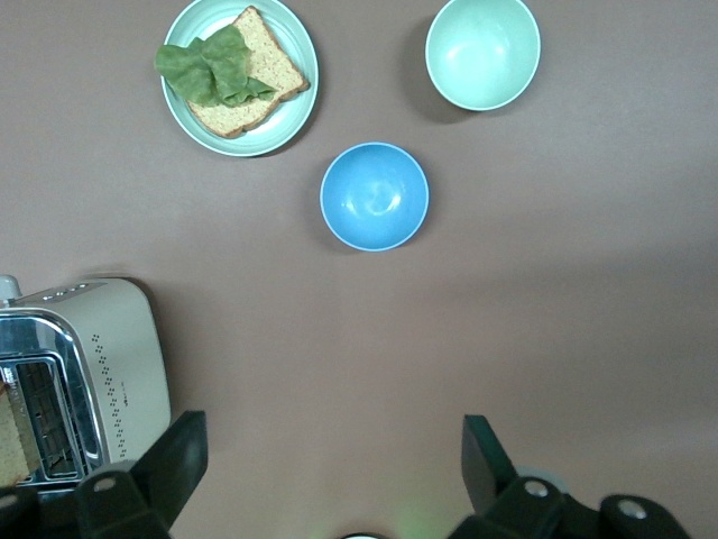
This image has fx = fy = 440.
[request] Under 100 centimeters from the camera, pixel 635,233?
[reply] Yes
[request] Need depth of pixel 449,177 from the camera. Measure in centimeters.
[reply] ~59.4 centimeters
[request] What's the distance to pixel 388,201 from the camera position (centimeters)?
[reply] ~58.5 centimeters
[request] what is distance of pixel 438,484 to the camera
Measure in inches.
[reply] ~26.7 inches
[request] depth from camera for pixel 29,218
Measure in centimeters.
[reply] ~60.8 centimeters
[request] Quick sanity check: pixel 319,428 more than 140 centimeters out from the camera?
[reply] No
